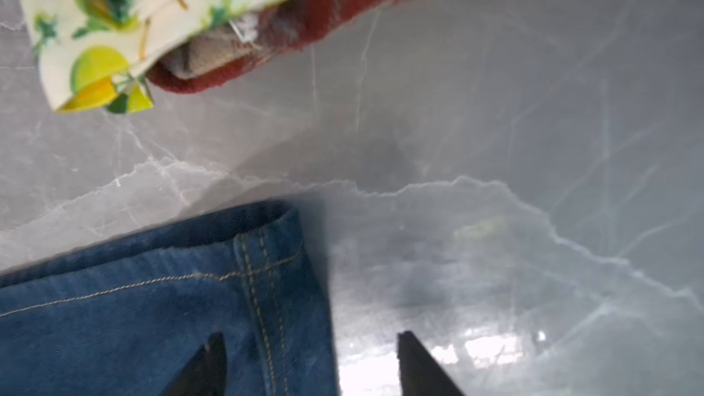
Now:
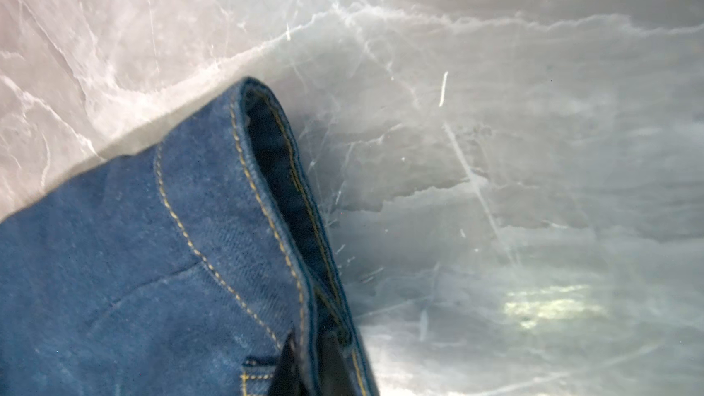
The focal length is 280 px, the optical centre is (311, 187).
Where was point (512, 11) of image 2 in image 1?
[281, 172]
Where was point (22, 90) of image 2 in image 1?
out of view
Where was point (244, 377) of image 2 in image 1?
out of view
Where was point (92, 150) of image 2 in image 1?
out of view
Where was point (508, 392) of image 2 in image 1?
out of view
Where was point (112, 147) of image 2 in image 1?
out of view
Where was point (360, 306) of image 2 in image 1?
out of view
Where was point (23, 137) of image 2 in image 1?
out of view
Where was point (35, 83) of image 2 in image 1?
out of view
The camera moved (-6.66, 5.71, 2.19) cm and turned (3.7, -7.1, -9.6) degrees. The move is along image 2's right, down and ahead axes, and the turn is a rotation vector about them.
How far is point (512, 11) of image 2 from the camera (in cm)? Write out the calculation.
Same point in image 1: (281, 172)
Lens distortion: small, but non-square pixels can throw off triangulation
Depth by eye: about 9.5 cm
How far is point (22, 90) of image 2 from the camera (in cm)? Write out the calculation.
Same point in image 1: out of view, so can't triangulate
Depth by eye: about 21.1 cm
